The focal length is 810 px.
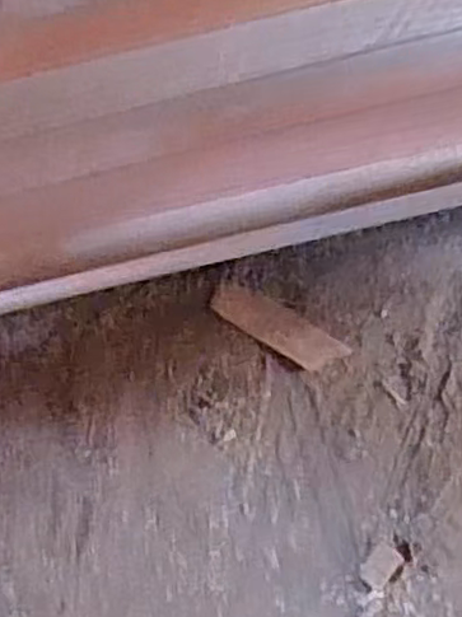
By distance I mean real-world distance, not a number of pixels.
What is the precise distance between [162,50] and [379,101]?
5.78 inches

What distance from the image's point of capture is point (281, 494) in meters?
0.549

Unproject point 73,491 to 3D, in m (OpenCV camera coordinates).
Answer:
(-0.108, 0.126, 0.549)

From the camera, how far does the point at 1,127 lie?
54.8 centimetres

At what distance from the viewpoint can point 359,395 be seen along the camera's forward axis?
55.3 cm

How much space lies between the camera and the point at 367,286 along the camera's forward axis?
0.562 meters

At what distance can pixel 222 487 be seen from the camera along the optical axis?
551 mm

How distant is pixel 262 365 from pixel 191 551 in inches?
5.37

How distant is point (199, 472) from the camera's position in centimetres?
55.2

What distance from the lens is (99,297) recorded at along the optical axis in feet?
1.837

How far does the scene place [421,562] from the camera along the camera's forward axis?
53.3 cm

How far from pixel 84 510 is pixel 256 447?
0.126 m

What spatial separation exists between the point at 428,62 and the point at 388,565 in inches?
13.08

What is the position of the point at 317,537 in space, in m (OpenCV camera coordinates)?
(0.059, 0.156, 0.542)

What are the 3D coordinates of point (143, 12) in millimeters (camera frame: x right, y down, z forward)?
(-58, -193, 553)

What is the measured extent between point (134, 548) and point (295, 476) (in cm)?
12.1

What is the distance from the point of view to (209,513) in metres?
0.549

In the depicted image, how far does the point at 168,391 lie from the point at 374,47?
0.866 ft
